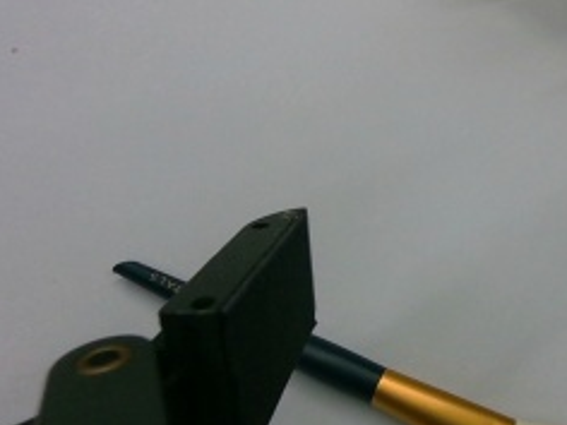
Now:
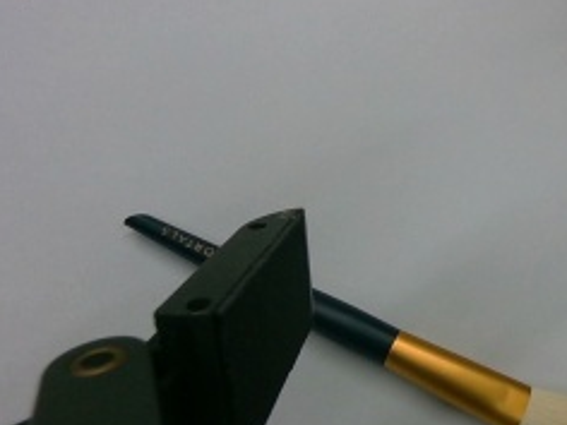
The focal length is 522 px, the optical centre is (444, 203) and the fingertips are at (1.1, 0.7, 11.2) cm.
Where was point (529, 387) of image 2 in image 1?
[514, 421]
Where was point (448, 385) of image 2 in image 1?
[433, 421]
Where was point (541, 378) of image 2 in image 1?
[524, 411]
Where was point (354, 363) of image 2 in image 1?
[341, 402]
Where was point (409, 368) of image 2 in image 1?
[395, 405]
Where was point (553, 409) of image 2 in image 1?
out of view
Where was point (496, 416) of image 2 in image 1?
out of view
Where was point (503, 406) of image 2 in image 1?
out of view
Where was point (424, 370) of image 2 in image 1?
[409, 407]
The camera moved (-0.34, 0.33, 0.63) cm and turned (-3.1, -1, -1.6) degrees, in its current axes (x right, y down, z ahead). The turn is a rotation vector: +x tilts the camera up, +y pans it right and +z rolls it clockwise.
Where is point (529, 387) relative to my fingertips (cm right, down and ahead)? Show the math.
Same point in image 1: (514, 421)
Lens distortion: small
Without the rotation = (514, 421) rotated by (3.1, 1, 1.6) degrees = (516, 391)
Disparity in x = 516 - 529 = -13 px
Pixels from centre = 516 - 444 = 72 px
Depth = (focal length * move right - pixels from centre * move ahead) / disparity = (522 * (-0.34) - 72 * 0.63) / (-13) = (-177.48 - 45.36) / (-13) = -222.84 / (-13) = 17.1 cm
Right of the camera = (x - centre x) * depth / focal length = (529 - 444) * 17.1 / 522 = 2.8 cm
Down from the camera = (y - centre y) * depth / focal length = (387 - 203) * 17.1 / 522 = 6.0 cm
From the fingertips = (right, down, depth) - fingertips = (2.8, 6.0, 17.1) - (1.1, 0.7, 11.2) = (1.7, 5.3, 5.9) cm
Is that point where the fingertips would close? no
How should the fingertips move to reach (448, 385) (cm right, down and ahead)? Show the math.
Same point in image 1: (433, 421)
Lens distortion: small
Without the rotation = (433, 421) rotated by (3.1, 1, 1.6) degrees = (437, 388)
Disparity in x = 437 - 448 = -11 px
Pixels from centre = 437 - 444 = -7 px
Depth = (focal length * move right - pixels from centre * move ahead) / disparity = (522 * (-0.34) - (-7) * 0.63) / (-11) = (-177.48 - (-4.41)) / (-11) = -173.07 / (-11) = 15.7 cm
Right of the camera = (x - centre x) * depth / focal length = (448 - 444) * 15.7 / 522 = 0.1 cm
Down from the camera = (y - centre y) * depth / focal length = (385 - 203) * 15.7 / 522 = 5.5 cm
From the fingertips = (right, down, depth) - fingertips = (0.1, 5.5, 15.7) - (1.1, 0.7, 11.2) = (-1.0, 4.8, 4.5) cm
Is that point where the fingertips would close? no
